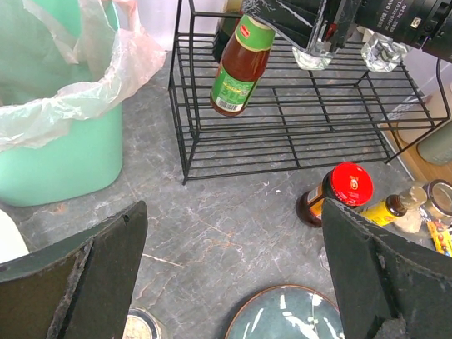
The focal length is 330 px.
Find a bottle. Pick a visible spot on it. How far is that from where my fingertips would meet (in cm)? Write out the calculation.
Where the fingertips would meet: at (233, 209), depth ≈ 14.9 cm
Bottle: at (246, 52), depth ≈ 35.2 cm
Forward = object depth - fingertip depth = 35.2 - 14.9 = 20.3 cm
Right of the fingertips ≈ 1.2 cm
Down from the fingertips ≈ -14.2 cm
Straight-line distance = √(forward² + right² + down²) = √(20.3² + 1.2² + (-14.2)²) = 24.8 cm
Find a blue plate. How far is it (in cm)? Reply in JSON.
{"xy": [285, 317], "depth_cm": 48.5}
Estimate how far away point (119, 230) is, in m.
0.114
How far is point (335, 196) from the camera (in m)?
0.465
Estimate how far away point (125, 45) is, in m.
0.311
